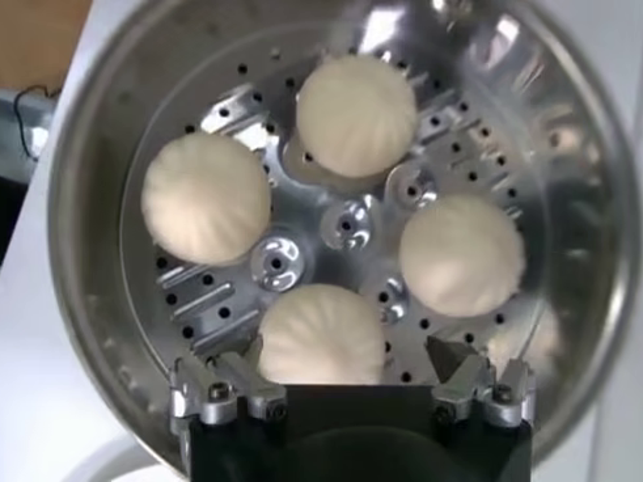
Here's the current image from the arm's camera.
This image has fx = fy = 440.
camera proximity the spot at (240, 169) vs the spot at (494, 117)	The spot at (240, 169)
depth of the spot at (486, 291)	25.6 cm
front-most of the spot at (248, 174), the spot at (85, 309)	The spot at (85, 309)
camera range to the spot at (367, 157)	26.9 cm
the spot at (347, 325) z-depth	23.5 cm
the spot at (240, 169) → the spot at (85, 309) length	10.5 cm
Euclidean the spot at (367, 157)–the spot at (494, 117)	9.9 cm
